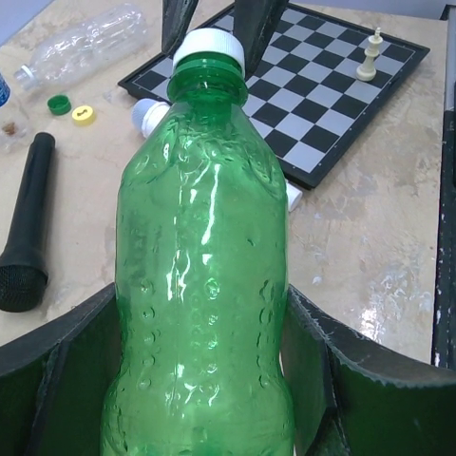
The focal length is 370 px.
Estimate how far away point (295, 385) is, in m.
0.109
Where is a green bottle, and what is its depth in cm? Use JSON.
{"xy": [197, 190], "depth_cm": 11.0}
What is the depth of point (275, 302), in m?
0.115
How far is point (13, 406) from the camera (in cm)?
6.4
